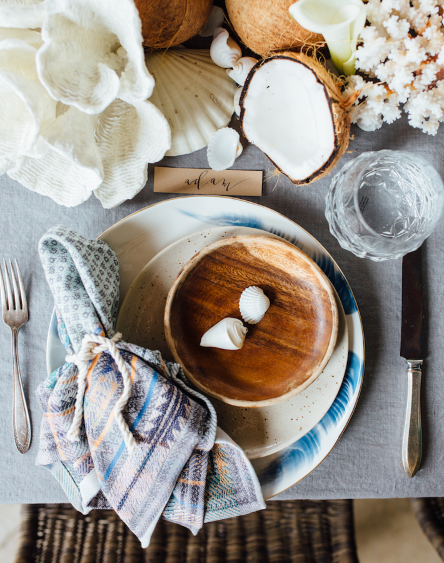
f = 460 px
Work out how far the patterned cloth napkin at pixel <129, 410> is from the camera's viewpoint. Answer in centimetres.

Depth: 36.2 cm.

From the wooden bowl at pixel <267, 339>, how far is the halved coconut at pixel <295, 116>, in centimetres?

My estimate is 19.3 cm.

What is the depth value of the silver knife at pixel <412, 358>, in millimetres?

420 mm or so.

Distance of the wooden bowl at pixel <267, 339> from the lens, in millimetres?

About 409 mm from the camera.

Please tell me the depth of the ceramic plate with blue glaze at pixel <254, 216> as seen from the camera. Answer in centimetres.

Looks like 40.3 cm.

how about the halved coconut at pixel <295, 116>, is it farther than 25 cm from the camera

Yes

